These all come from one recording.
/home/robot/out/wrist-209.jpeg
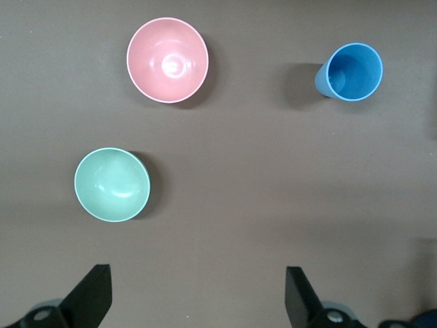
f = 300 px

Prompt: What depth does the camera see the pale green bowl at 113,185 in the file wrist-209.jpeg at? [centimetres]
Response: It's 57.5 cm away.

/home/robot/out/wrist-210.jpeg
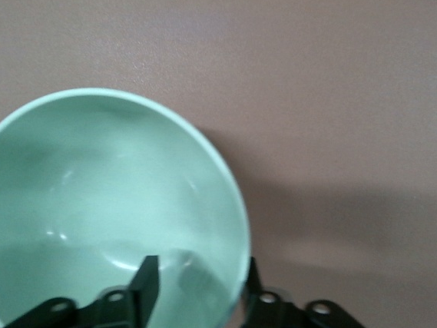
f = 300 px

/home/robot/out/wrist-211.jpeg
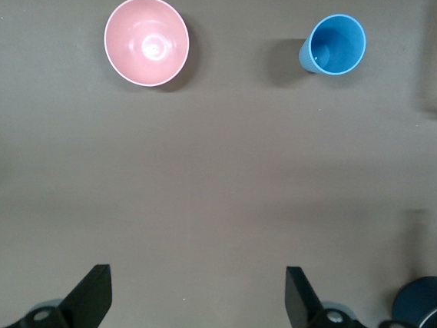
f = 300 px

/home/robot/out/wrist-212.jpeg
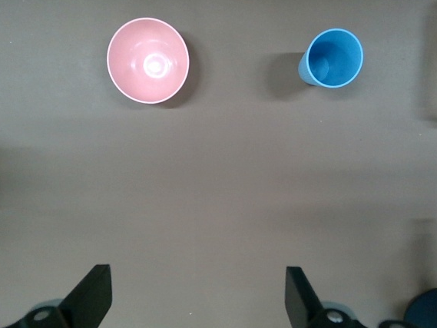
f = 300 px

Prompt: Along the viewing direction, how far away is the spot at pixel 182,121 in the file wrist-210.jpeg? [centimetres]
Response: Looks like 12.3 cm.

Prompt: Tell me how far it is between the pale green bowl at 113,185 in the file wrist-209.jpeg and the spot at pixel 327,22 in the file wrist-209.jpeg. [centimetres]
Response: The distance is about 49.3 cm.

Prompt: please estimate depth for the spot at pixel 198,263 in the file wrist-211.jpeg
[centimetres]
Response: Maybe 60.8 cm.

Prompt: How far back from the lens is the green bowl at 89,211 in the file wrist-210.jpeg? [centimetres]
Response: Somewhere near 17.8 cm.

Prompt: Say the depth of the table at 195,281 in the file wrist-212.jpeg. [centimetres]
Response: I'd estimate 60.9 cm.

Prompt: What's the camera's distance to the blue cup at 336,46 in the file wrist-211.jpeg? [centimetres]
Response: 49.1 cm or so.

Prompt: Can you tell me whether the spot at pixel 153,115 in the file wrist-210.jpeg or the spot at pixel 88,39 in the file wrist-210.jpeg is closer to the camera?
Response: The spot at pixel 153,115 in the file wrist-210.jpeg is closer to the camera.

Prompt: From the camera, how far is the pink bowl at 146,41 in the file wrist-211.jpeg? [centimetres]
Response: Roughly 51.0 cm from the viewpoint.

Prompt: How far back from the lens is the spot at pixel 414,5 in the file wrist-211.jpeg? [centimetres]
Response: That's 50.7 cm.

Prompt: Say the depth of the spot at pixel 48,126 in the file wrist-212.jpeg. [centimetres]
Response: It's about 56.1 cm away.

